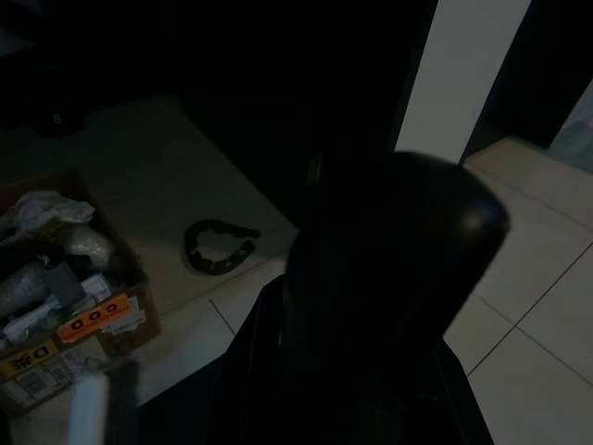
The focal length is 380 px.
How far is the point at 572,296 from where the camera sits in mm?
962

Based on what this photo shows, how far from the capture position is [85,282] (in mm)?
694

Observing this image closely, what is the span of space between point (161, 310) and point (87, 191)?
1.007 ft

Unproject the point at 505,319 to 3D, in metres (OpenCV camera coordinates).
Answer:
(0.512, 0.243, 0.900)

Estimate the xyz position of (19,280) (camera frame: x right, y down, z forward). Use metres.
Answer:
(-0.483, 0.108, 0.659)

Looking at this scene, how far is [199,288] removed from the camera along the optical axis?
866 millimetres

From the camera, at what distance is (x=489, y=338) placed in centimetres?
85.7

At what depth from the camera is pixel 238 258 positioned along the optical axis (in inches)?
36.55

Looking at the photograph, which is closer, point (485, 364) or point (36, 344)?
point (36, 344)

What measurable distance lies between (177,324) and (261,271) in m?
0.228

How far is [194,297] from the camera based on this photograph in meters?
0.848

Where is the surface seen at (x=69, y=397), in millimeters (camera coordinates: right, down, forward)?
(-402, 318, 668)

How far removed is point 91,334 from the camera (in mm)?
642

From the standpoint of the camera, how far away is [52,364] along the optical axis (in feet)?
2.038

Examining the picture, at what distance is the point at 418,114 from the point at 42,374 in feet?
2.647

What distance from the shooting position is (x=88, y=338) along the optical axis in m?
0.644

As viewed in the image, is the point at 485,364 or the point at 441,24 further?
the point at 485,364

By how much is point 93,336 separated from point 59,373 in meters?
0.081

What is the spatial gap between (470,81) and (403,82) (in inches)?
9.70

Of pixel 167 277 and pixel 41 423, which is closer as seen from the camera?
pixel 41 423

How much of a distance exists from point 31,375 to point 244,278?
17.10 inches
